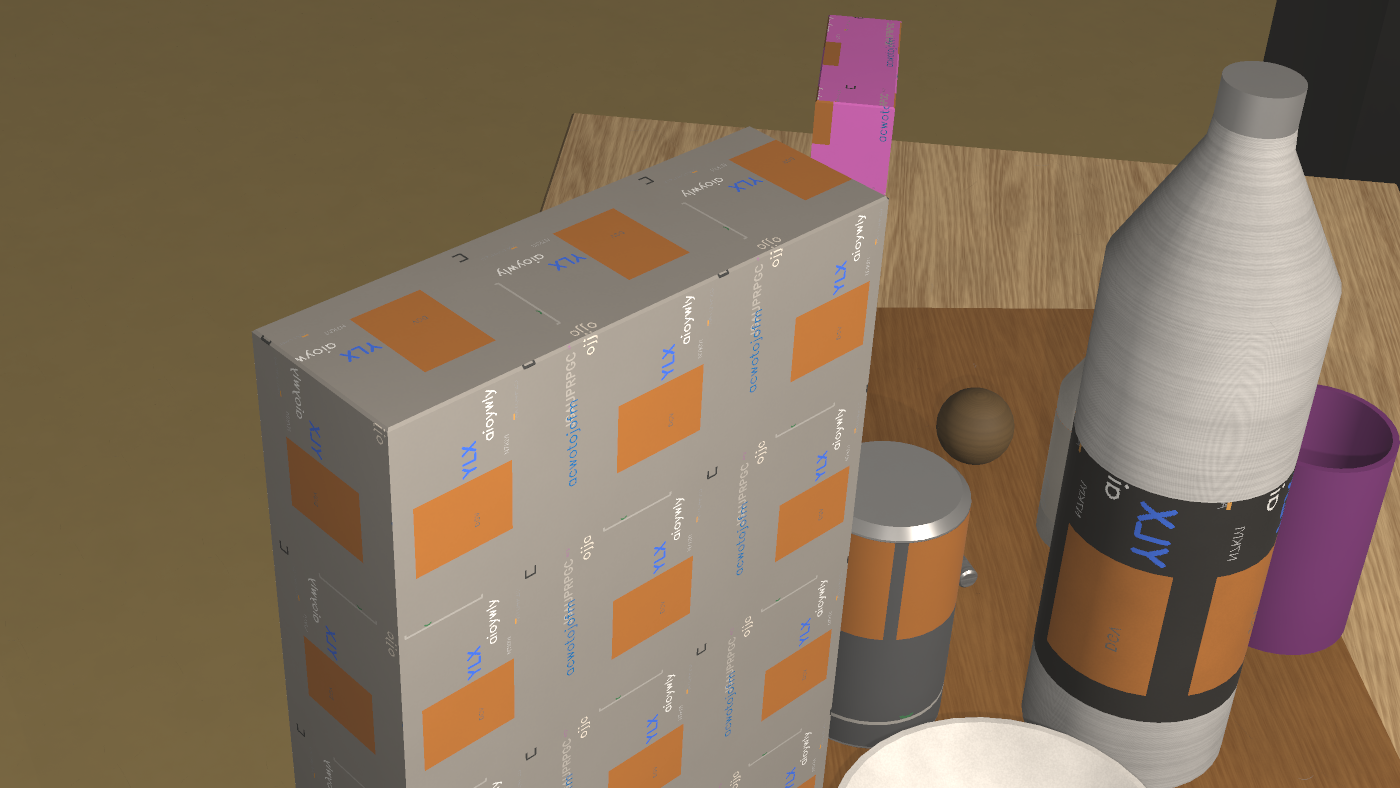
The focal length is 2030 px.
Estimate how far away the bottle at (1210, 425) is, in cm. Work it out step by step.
Physical span ~ 8.6 cm
Opposite edges: (1079, 390), (1299, 449)
Span in pixels = sqrt((1299 - 1079)**2 + (449 - 390)**2) = 228 px
Distance = focal length * physical span / span in pixels = 2030 * 8.6 / 228 = 76.6 cm
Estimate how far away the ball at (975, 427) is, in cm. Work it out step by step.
Physical span ~ 3.9 cm
Opposite edges: (975, 387), (975, 464)
Span in pixels = 464 - 387 = 77 px
Distance = focal length * physical span / span in pixels = 2030 * 3.9 / 77 = 102.8 cm
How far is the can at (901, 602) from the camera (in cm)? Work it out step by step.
Physical span ~ 12.6 cm
Opposite edges: (886, 738), (919, 447)
Span in pixels = sqrt((919 - 886)**2 + (738 - 447)**2) = 293 px
Distance = focal length * physical span / span in pixels = 2030 * 12.6 / 293 = 87.3 cm
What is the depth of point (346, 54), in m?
3.163
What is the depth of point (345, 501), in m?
0.543
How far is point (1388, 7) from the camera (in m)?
2.558
